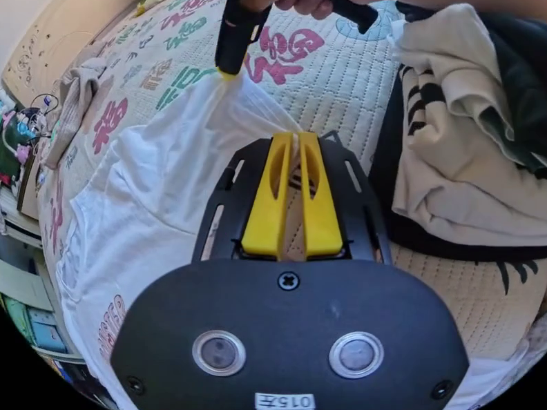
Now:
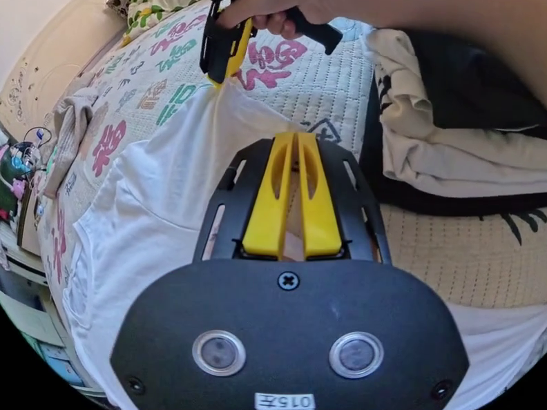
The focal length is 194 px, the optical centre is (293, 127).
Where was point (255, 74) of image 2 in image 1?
[265, 64]
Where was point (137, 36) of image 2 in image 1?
[151, 6]
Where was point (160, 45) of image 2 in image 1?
[171, 20]
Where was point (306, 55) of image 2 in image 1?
[323, 50]
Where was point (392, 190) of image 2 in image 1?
[393, 224]
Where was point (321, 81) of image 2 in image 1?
[335, 85]
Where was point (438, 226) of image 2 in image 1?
[432, 266]
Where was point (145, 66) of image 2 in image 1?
[154, 41]
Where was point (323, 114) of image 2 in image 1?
[332, 126]
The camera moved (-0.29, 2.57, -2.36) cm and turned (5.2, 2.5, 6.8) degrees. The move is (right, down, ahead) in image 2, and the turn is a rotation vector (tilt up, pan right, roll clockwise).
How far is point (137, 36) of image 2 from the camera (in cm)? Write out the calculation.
In image 1: (151, 6)
Lens distortion: too large to triangulate
Estimated depth ≈ 86.0 cm
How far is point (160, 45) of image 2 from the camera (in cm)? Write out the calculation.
In image 1: (171, 20)
Lens distortion: too large to triangulate
Estimated depth ≈ 53.8 cm
